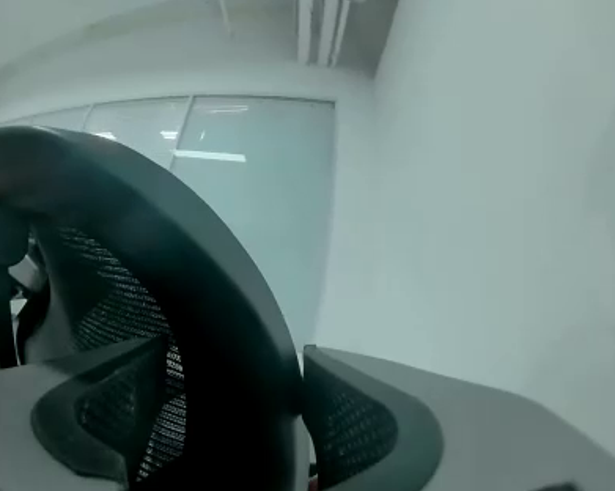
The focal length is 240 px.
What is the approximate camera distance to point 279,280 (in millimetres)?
1343

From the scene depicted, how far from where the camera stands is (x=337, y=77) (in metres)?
1.47

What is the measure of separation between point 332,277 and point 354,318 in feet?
0.86

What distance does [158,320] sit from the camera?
0.304 feet

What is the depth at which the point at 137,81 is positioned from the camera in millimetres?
1343

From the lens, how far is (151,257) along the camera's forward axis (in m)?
0.07

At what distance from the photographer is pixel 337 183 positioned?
4.641 ft

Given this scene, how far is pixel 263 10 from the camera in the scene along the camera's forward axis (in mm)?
1470

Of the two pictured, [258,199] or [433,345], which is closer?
[433,345]

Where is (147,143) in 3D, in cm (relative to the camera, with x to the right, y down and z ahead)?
(-110.6, -72.2, 131.7)

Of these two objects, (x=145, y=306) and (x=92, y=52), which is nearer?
(x=145, y=306)

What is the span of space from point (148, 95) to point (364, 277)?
79.94 inches

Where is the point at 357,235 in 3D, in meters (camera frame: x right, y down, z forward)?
(0.289, -0.056, 1.400)

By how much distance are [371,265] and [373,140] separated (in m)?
0.76

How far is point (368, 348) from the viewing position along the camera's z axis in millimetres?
1236

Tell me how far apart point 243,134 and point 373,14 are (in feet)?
4.56

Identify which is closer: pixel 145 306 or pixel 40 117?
pixel 145 306

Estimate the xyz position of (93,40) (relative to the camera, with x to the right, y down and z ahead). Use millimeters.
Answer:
(-2233, -2340, 1341)

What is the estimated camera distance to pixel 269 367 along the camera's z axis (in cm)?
9.1

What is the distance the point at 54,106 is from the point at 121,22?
46.53 inches

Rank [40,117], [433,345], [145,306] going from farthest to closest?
[40,117] → [433,345] → [145,306]

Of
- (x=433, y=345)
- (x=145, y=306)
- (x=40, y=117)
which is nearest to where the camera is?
(x=145, y=306)

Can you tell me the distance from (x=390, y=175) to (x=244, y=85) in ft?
3.77
